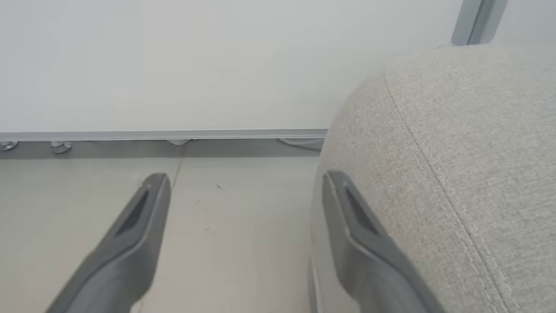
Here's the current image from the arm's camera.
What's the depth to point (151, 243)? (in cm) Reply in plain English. In camera coordinates, point (151, 243) has a depth of 8.7 centimeters.
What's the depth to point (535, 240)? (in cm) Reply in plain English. In camera coordinates, point (535, 240) has a depth of 17.5 centimeters.
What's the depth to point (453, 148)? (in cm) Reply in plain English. In camera coordinates, point (453, 148) has a depth of 22.7 centimeters.
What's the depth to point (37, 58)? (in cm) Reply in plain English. In camera coordinates, point (37, 58) has a depth of 54.2 centimeters.
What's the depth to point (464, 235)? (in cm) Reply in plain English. In camera coordinates, point (464, 235) has a depth of 19.1 centimeters.
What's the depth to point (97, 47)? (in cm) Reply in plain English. In camera coordinates, point (97, 47) has a depth of 54.0 centimeters.
